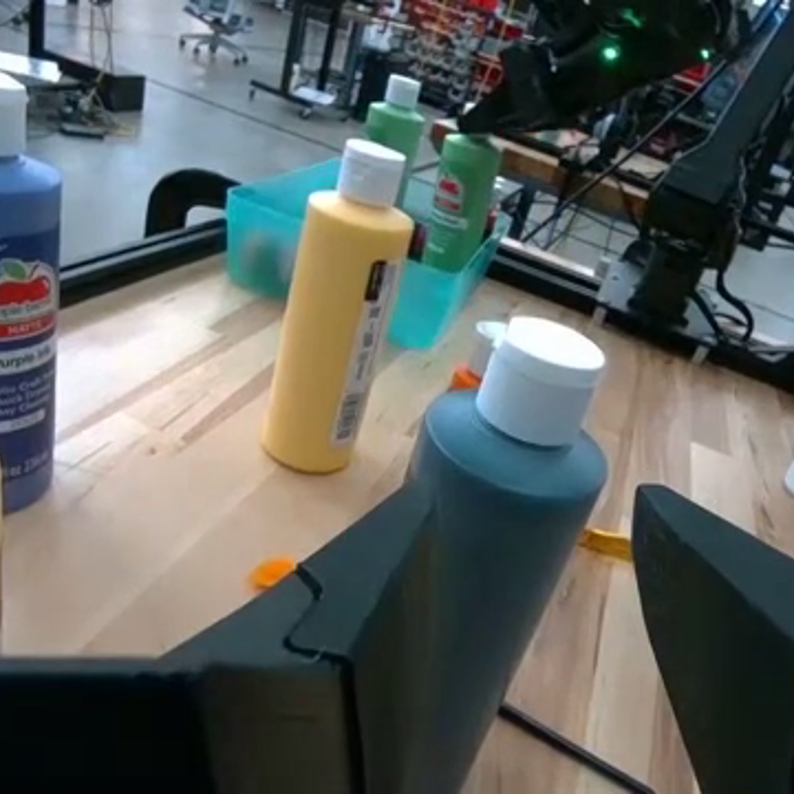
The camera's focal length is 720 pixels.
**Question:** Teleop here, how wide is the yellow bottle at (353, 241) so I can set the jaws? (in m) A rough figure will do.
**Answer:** About 0.05 m across.

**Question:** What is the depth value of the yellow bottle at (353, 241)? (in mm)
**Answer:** That's 330 mm.

